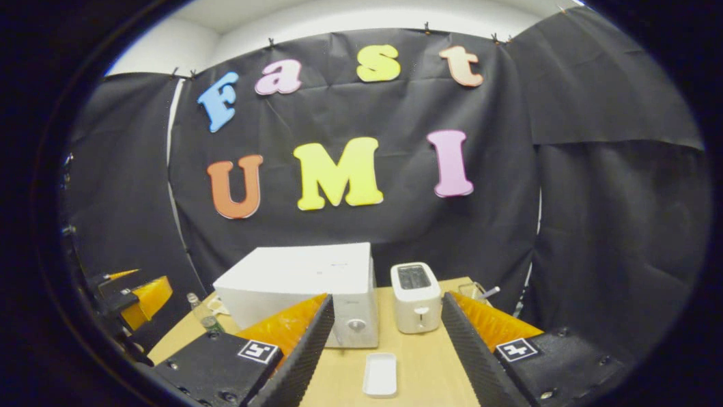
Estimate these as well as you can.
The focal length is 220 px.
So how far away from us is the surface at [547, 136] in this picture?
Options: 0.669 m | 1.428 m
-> 0.669 m
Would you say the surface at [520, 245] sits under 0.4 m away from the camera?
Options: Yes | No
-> No
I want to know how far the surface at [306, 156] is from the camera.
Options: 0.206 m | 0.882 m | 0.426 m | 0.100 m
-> 0.882 m
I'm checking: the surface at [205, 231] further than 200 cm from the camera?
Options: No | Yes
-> No
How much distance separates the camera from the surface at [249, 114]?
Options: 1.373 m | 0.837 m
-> 0.837 m
